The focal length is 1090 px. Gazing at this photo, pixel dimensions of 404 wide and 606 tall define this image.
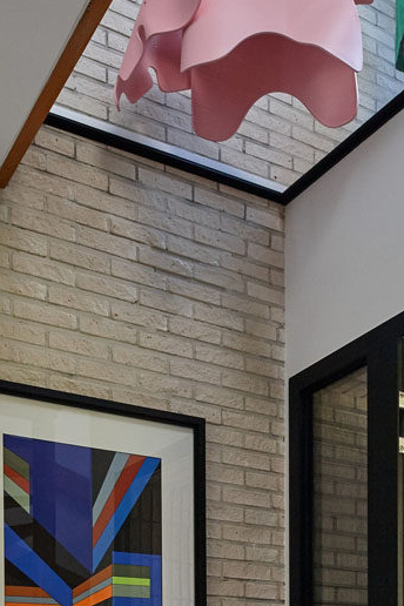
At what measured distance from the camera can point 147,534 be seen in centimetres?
402

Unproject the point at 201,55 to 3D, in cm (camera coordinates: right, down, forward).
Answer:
(0, -87, 397)

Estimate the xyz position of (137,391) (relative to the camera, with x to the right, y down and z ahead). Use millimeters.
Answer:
(-239, 336, 4148)

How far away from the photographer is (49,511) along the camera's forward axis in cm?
381

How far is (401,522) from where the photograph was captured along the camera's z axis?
12.4 feet

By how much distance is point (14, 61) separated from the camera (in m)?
3.23

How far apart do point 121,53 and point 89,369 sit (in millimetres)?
1394

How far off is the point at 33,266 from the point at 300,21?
4.32 feet

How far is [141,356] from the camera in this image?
4191mm

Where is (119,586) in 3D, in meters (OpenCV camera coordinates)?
(-0.30, 1.02, 3.91)

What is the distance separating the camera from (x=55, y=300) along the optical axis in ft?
13.2

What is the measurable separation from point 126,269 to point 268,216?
0.80 metres

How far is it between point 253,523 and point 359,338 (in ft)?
2.90

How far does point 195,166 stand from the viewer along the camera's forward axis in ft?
14.6

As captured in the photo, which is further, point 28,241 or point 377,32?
point 377,32

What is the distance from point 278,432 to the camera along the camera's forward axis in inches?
178

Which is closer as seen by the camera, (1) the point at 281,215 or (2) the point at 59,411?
(2) the point at 59,411

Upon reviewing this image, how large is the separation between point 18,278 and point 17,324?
0.54ft

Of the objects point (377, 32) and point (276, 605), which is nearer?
point (276, 605)

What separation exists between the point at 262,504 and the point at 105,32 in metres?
2.03

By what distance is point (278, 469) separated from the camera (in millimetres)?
4477
